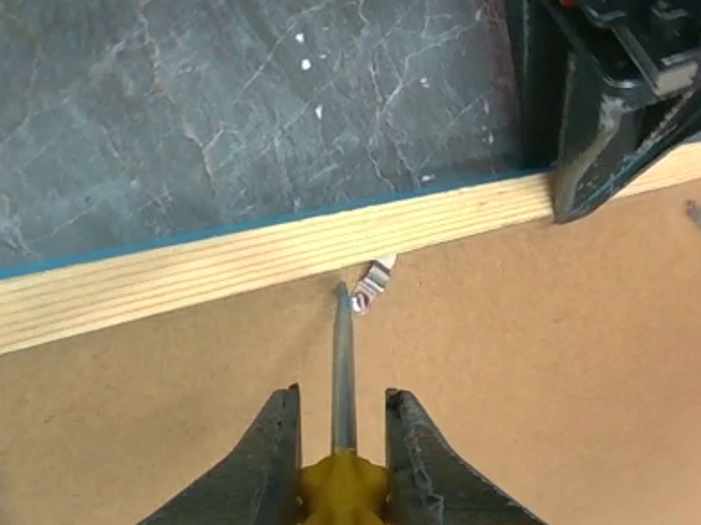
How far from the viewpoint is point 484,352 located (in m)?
0.26

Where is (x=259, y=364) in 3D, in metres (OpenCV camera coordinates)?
(-0.025, 0.028, 0.212)

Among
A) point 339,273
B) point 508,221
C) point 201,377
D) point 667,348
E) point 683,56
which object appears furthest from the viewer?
point 667,348

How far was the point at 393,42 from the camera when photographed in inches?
9.61

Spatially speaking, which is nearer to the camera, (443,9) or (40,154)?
(40,154)

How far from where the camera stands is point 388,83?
24.4cm

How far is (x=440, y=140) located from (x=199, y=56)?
0.09 metres

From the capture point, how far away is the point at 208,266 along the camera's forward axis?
191 mm

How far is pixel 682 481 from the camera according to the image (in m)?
0.34

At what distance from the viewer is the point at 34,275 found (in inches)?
6.63

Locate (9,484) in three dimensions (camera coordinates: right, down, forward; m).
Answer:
(-0.078, 0.051, 0.173)

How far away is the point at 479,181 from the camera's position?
265 millimetres

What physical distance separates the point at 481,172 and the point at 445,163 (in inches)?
0.66

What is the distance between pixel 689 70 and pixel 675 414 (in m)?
0.20

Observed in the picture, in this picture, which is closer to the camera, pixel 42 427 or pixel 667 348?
pixel 42 427

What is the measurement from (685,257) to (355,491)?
0.872 feet

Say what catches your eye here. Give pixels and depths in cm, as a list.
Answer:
- yellow-handled screwdriver [336, 515]: 10.3 cm
- small metal clip [372, 278]: 23.1 cm
- rail [137, 284]: 18.2 cm

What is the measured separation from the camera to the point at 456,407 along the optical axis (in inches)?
10.06
